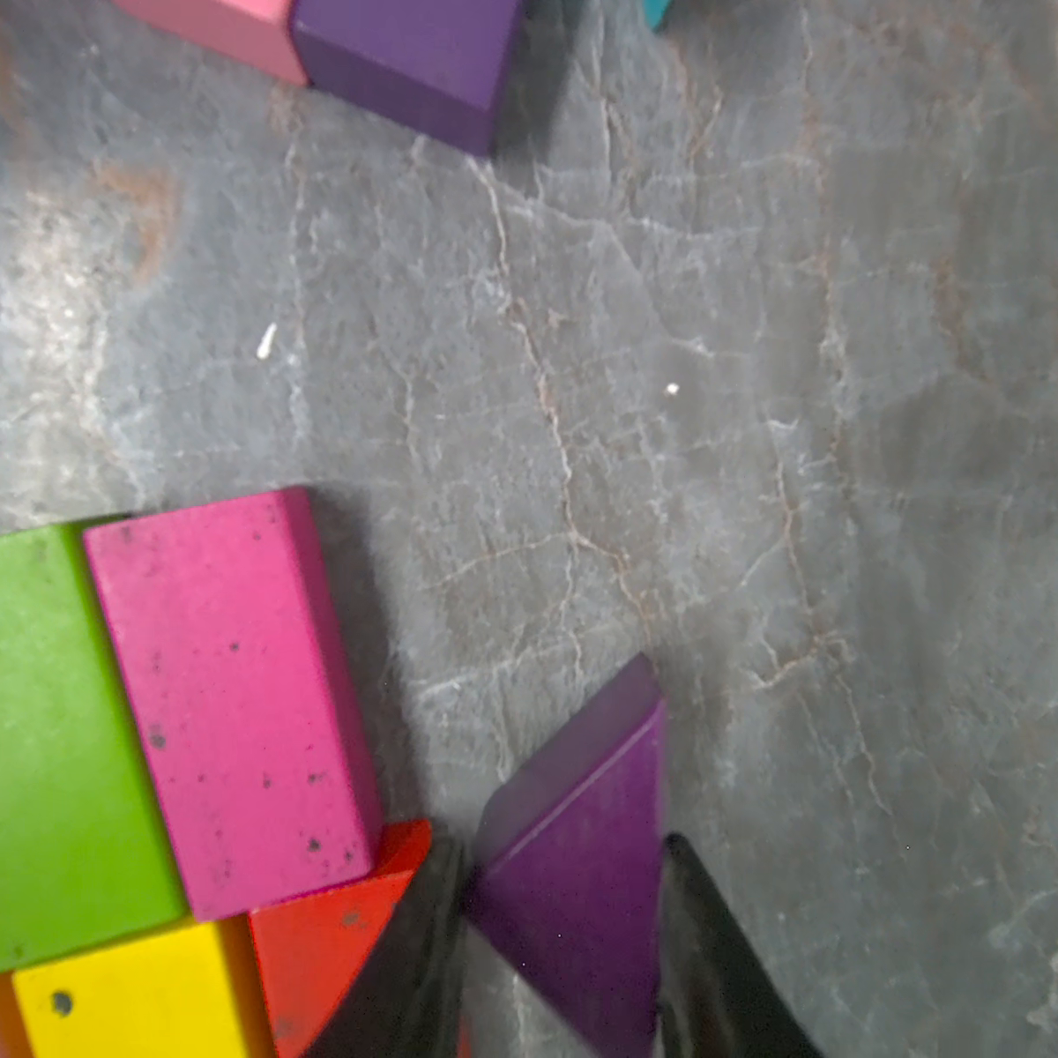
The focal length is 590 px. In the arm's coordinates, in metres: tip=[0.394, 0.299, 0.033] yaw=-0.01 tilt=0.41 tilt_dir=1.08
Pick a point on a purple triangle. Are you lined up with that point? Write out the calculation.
Purple triangle: at (580, 881)
Going straight down, the gripper lands at: (561, 864)
Error right in the image ≈ 0.001 m
Error up in the image ≈ 0.004 m
Image right, in the arm's axes = (cos(yaw), sin(yaw)) = (cos(-0.01), sin(-0.01)) = (1.000, -0.010)
Image up, in the arm's axes = (-sin(yaw), cos(yaw)) = (0.010, 1.000)
Move = error right × image right + error up × image up = 0.001 × (1.000, -0.010) + 0.004 × (0.010, 1.000) = (0.001, 0.004) m
New position = tip + move = (0.394, 0.299) + (0.001, 0.004) = (0.395, 0.303) m
Distance to move = √(0.001² + 0.004²) = 0.004 m
Lined up (within 0.02 m)? 0.004 < 0.02, so yes
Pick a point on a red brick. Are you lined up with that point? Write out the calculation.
Red brick: at (332, 926)
Going straight down, the gripper lands at: (561, 864)
Error right in the image ≈ -0.037 m
Error up in the image ≈ -0.012 m
Image right, in the arm's axes = (cos(yaw), sin(yaw)) = (cos(-0.01), sin(-0.01)) = (1.000, -0.010)
Image up, in the arm's axes = (-sin(yaw), cos(yaw)) = (0.010, 1.000)
Move = error right × image right + error up × image up = -0.037 × (1.000, -0.010) + (-0.012) × (0.010, 1.000) = (-0.037, -0.012) m
New position = tip + move = (0.394, 0.299) + (-0.037, -0.012) = (0.357, 0.287) m
Distance to move = √((-0.037)² + (-0.012)²) = 0.039 m
Lined up (within 0.02 m)? 0.039 ≥ 0.02, so no
